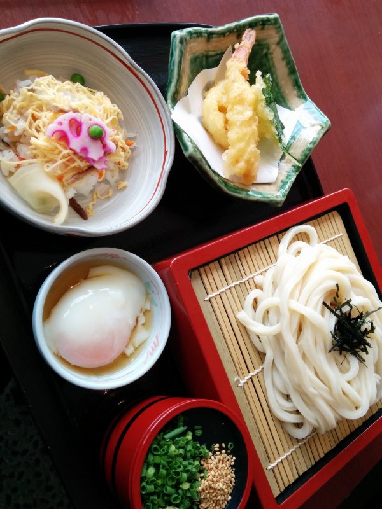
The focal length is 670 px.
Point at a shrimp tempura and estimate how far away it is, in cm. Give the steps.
Location: (235, 115)
Edge pixels: (237, 179), (246, 30)
Size in pixels = sqrt((246 - 237)^2 + (179 - 30)^2) = 149 px
True size ≈ 11.8 cm
Distance = focal length * true size / size in pixels = 670 * 11.8 / 149 = 53.1 cm
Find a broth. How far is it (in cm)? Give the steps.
Location: (74, 280)
Edge pixels: (67, 269), (119, 369)
Size in pixels = sqrt((119 - 67)^2 + (369 - 269)^2) = 113 px
True size ≈ 7.9 cm
Distance = focal length * true size / size in pixels = 670 * 7.9 / 113 = 46.8 cm
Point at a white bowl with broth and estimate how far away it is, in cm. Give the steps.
Location: (101, 317)
Edge pixels: (77, 385), (125, 251)
Size in pixels = sqrt((125 - 77)^2 + (385 - 251)^2) = 142 px
True size ≈ 9.9 cm
Distance = focal length * true size / size in pixels = 670 * 9.9 / 142 = 46.7 cm
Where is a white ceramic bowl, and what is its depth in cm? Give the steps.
Location: (142, 352)
Edge pixels: (100, 247), (114, 387)
Size in pixels = sqrt((114 - 100)^2 + (387 - 247)^2) = 141 px
True size ≈ 9.8 cm
Distance = focal length * true size / size in pixels = 670 * 9.8 / 141 = 46.6 cm
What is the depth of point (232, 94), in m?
0.530
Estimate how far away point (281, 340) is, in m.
0.499
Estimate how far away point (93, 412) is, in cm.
48.4
